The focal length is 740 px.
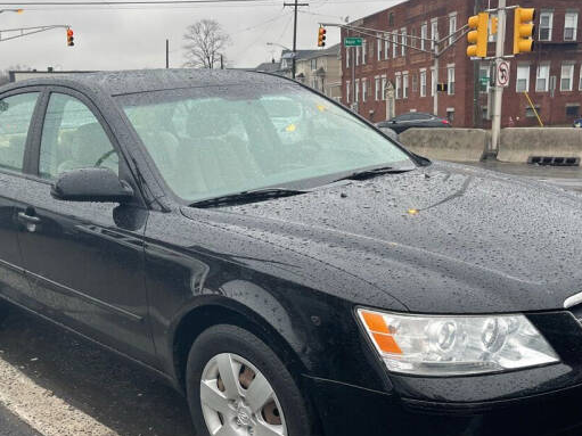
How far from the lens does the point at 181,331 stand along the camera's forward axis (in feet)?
10.1

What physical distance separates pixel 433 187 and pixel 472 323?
129cm

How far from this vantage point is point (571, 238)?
2805 mm

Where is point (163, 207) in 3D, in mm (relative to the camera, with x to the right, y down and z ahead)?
(-550, -43, 3200)

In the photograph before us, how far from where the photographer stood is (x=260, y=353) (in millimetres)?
2634

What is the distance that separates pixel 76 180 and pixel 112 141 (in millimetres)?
376

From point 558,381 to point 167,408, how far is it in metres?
2.15

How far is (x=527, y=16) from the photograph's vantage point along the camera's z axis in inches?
778

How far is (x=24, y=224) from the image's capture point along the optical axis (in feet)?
13.2

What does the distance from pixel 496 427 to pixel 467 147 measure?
1972 cm

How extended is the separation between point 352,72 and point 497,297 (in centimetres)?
6505

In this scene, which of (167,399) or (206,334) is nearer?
(206,334)

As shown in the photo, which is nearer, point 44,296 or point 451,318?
point 451,318

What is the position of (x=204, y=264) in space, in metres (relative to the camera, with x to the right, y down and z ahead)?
(-0.34, 0.18, 2.88)

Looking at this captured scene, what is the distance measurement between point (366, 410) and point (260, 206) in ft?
3.56

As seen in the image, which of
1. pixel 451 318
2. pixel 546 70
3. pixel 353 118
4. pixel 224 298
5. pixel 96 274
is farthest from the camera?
pixel 546 70

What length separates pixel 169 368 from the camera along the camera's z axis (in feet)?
10.5

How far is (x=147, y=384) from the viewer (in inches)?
161

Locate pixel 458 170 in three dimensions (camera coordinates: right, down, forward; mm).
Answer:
(920, -261, 4068)

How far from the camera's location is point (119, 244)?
10.9 ft

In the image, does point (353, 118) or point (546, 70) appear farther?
point (546, 70)

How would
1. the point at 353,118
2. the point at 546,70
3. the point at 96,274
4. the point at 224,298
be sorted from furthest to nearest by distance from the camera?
the point at 546,70 → the point at 353,118 → the point at 96,274 → the point at 224,298

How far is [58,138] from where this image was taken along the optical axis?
4005 mm
